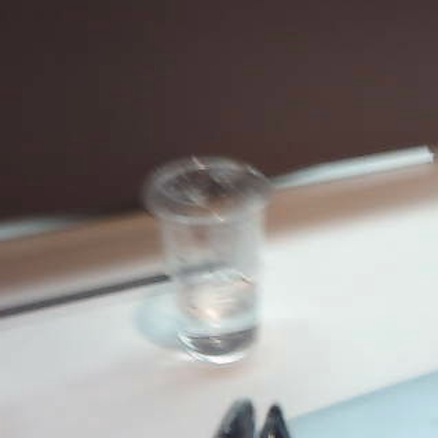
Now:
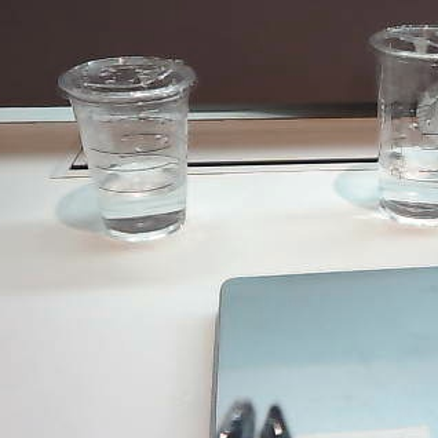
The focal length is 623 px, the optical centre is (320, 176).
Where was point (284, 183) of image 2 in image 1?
[81, 329]
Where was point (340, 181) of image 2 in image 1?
[143, 313]
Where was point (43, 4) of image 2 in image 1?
out of view
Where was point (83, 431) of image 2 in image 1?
out of view
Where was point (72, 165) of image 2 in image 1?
out of view
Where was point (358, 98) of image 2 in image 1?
hidden
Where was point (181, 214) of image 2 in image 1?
out of view
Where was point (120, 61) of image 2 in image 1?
out of view
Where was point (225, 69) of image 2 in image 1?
out of view
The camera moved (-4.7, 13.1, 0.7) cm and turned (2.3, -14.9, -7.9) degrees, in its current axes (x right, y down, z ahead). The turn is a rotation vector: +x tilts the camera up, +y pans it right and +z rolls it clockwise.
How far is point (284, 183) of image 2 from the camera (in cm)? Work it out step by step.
Same point in image 1: (81, 329)
Lens distortion: small
Corrected for the turn = (81, 329) rotated by (-2.3, 14.9, 7.9) degrees = (233, 323)
Shift in y = 323 − 183 = 140 px
Pixels from centre = 323 − 176 = 147 px
Depth = (focal length × move down − pixels from centre × move ahead) / shift = (623 × 13.1 − 147 × 0.7) / 140 = (8161.3 − 102.9) / 140 = 8058.4 / 140 = 57.6 cm
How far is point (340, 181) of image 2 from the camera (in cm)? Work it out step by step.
Same point in image 1: (143, 313)
Lens distortion: small
Corrected for the turn = (143, 313) rotated by (-2.3, 14.9, 7.9) degrees = (290, 319)
Shift in y = 319 − 181 = 138 px
Pixels from centre = 319 − 176 = 143 px
Depth = (focal length × move down − pixels from centre × move ahead) / shift = (623 × 13.1 − 143 × 0.7) / 138 = (8161.3 − 100.1) / 138 = 8061.2 / 138 = 58.4 cm
